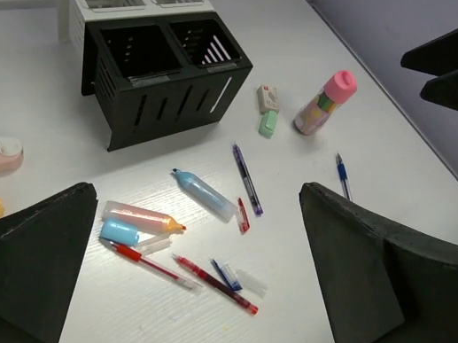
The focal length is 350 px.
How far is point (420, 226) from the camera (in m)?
0.591
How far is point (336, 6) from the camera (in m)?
0.879
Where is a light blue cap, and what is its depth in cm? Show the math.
Location: (116, 230)
Edge pixels: (103, 226), (138, 238)
Apparent size = sqrt((138 - 103)^2 + (238 - 226)^2) = 37 px
Physical size ≈ 4.3 cm
Depth = focal length * physical size / apparent size = 350 * 4.3 / 37 = 40.7 cm
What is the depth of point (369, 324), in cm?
8.8
